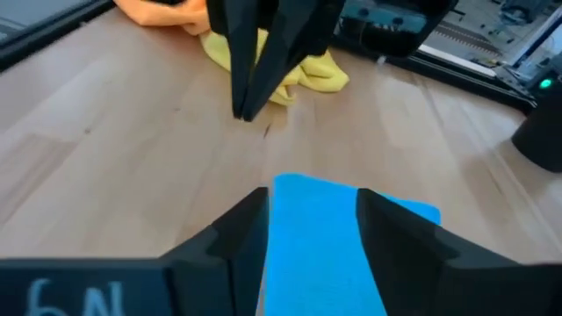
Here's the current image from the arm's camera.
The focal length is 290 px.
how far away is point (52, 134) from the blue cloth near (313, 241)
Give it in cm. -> Somewhere around 21.0 centimetres.
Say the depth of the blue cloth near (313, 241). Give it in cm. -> The depth is 20.9 centimetres.
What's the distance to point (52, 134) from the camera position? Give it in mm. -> The depth is 210 millimetres.
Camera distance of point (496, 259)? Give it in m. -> Its depth is about 0.057 metres.
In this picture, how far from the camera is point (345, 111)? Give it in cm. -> 36.2 centimetres.
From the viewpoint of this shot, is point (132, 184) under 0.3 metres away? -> yes
